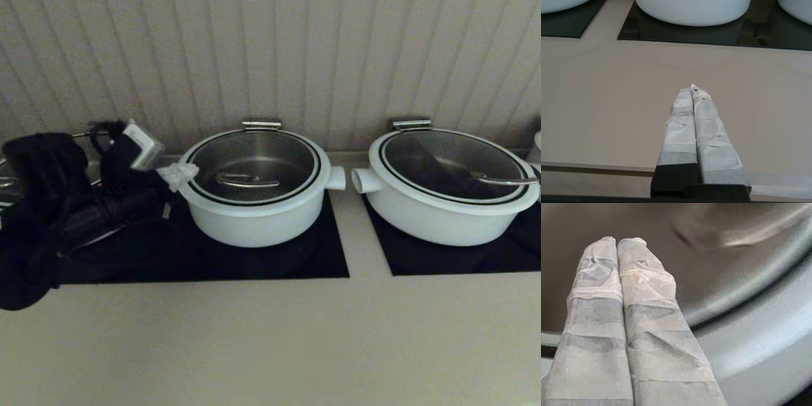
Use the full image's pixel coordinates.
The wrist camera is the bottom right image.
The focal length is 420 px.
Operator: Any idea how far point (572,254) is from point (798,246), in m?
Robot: Roughly 0.244 metres in a straight line.
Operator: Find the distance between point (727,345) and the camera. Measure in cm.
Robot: 20.5 centimetres, roughly.
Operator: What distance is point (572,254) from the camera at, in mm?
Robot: That's 408 millimetres.
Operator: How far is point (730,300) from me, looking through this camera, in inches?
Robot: 8.6 inches, roughly.
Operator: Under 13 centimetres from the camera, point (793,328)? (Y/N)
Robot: N
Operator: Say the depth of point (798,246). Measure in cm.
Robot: It's roughly 23.1 centimetres from the lens.
